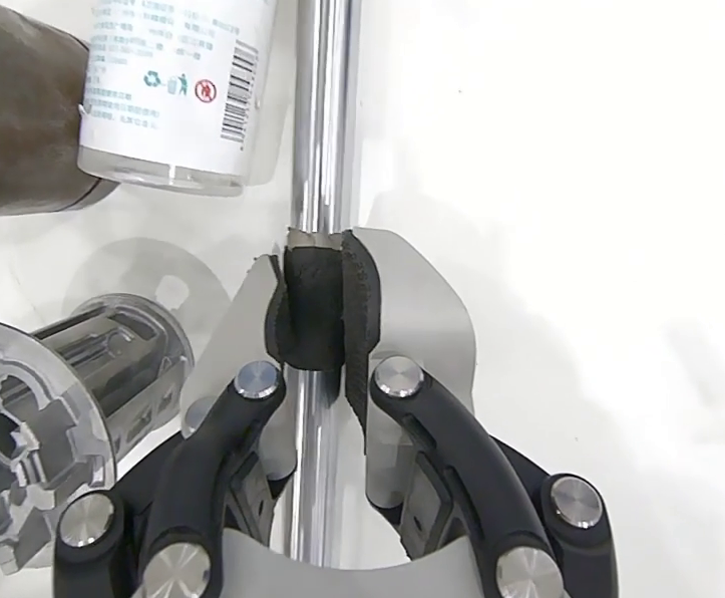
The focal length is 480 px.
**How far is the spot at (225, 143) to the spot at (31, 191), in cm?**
4.7cm

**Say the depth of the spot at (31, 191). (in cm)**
11.4cm

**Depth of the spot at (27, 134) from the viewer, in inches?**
4.0in

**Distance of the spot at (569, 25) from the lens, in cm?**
13.2cm

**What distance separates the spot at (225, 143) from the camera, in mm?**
113mm

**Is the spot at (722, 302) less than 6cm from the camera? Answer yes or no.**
No

